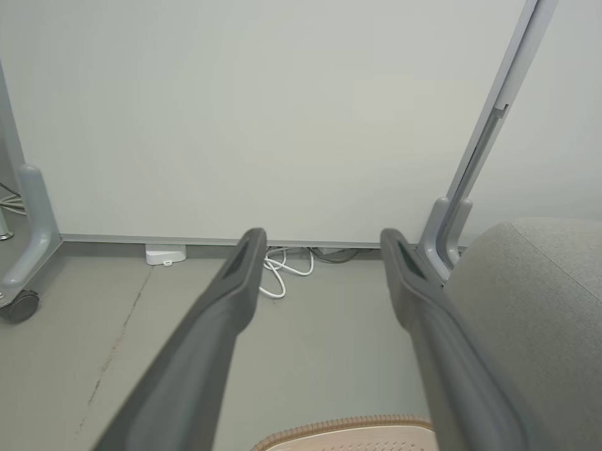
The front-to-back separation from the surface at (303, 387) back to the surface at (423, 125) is ten centimetres.
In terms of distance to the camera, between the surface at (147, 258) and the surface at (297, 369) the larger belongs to the surface at (147, 258).
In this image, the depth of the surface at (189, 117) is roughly sixty-two centimetres.
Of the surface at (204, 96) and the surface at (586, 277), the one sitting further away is the surface at (204, 96).
